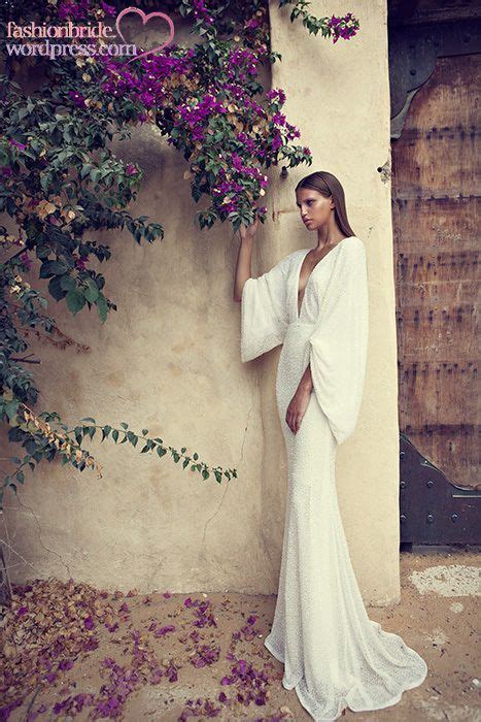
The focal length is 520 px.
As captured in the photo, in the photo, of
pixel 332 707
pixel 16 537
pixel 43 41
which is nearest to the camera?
pixel 332 707

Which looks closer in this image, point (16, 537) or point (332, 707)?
point (332, 707)

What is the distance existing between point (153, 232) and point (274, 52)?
3.37ft

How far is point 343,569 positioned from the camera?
222cm

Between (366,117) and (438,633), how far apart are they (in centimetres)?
250

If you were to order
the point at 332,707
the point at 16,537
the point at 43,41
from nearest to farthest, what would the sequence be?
the point at 332,707 < the point at 43,41 < the point at 16,537

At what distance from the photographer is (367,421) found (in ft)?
8.59

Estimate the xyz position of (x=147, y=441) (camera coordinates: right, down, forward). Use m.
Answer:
(-0.42, 0.37, 2.37)

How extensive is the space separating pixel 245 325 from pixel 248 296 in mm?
140

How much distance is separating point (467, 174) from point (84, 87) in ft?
6.71

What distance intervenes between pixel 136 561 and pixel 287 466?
3.52 ft

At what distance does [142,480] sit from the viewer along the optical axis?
2852 mm

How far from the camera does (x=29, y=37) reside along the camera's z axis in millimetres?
2391

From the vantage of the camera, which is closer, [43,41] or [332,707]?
[332,707]

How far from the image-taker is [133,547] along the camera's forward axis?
2.88 metres

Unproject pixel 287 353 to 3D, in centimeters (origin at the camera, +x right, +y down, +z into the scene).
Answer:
(21, -3, 228)

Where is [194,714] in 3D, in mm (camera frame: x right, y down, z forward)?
(-183, 1390, 2049)

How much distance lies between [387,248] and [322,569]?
1.52 m

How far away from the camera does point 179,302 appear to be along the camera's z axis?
2775mm

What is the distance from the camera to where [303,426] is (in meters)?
2.18

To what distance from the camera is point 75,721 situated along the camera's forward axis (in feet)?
6.69

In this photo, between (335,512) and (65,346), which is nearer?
(335,512)

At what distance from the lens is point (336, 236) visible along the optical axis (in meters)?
2.28
